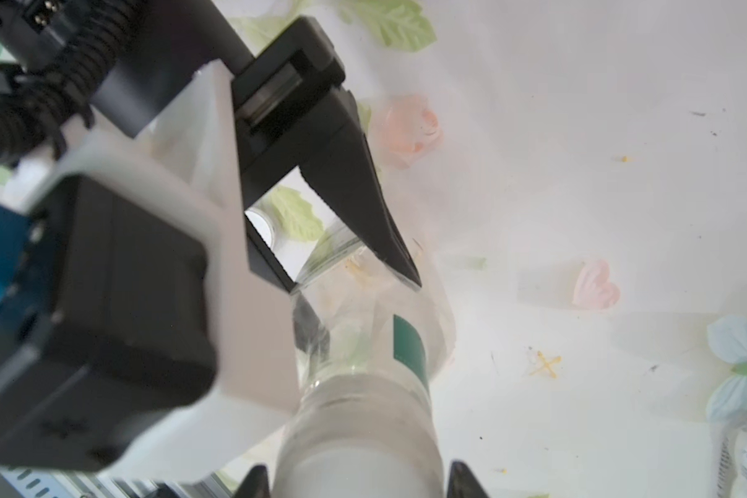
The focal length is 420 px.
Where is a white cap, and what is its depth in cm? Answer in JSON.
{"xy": [359, 477], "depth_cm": 8.7}
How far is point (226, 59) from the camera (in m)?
0.12
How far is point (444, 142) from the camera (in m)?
0.29
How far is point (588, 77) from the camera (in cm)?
27.2
